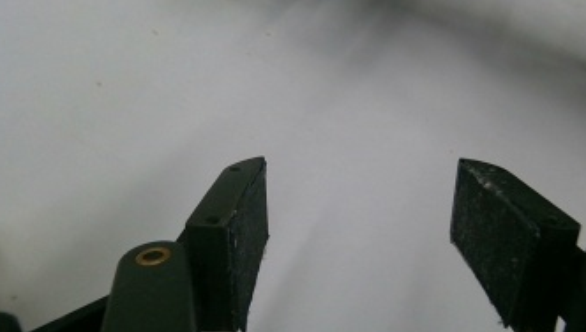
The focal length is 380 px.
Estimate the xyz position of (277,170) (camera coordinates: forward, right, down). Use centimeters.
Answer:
(20.3, -0.7, 0.2)

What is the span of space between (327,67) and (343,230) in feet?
0.367

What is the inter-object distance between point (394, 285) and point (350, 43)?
0.546 ft

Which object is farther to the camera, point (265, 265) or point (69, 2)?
point (69, 2)

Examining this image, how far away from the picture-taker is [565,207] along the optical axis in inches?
9.08

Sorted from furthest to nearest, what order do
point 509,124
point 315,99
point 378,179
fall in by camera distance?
point 509,124
point 315,99
point 378,179

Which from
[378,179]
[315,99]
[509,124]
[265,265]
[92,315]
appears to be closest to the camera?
[92,315]

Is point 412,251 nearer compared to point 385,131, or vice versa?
point 412,251

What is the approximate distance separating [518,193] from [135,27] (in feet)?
0.741

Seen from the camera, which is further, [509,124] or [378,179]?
[509,124]

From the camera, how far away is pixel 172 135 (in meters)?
0.201

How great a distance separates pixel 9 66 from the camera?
20.4 centimetres

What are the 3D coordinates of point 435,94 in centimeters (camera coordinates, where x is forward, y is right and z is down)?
(25.8, 9.8, -4.9)

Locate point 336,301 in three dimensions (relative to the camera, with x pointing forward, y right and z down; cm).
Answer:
(17.3, 2.0, 6.2)

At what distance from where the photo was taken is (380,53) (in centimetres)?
26.7

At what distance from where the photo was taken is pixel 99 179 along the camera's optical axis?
0.597 feet

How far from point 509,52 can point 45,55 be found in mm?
319

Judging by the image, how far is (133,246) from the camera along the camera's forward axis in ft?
0.555

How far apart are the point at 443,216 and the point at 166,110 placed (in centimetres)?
16.1

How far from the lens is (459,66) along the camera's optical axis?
0.279m

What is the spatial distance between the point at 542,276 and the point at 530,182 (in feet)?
0.652

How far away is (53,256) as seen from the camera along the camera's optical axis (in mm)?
161

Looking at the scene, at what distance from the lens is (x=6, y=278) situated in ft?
0.505
